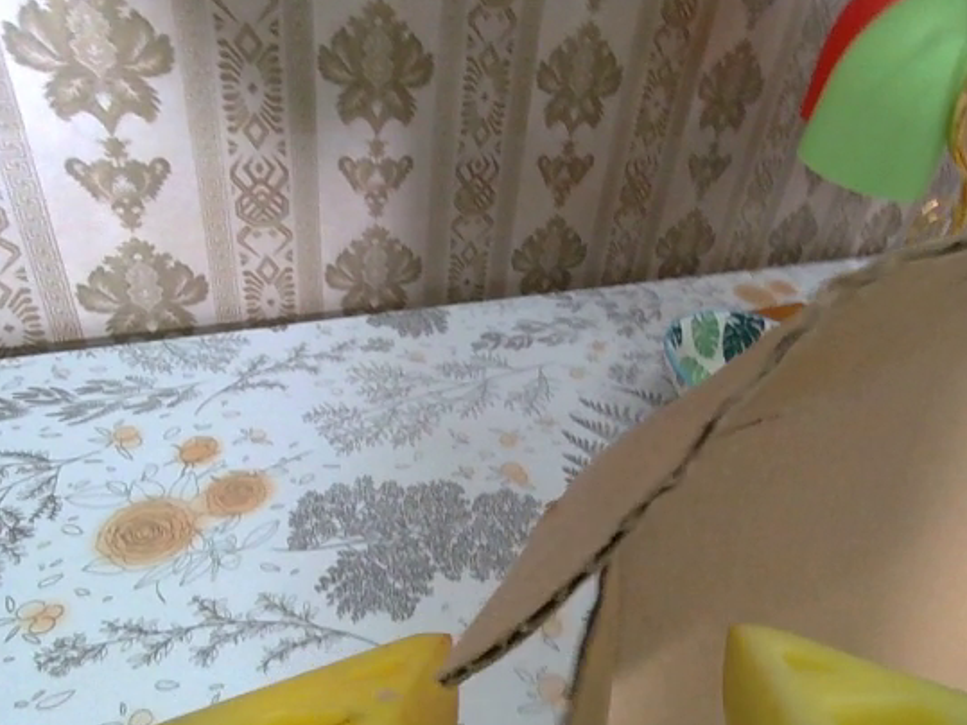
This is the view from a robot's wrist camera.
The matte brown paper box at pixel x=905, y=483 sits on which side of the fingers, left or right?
Right
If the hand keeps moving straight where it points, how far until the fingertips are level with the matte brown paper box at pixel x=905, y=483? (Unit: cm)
5.9 cm
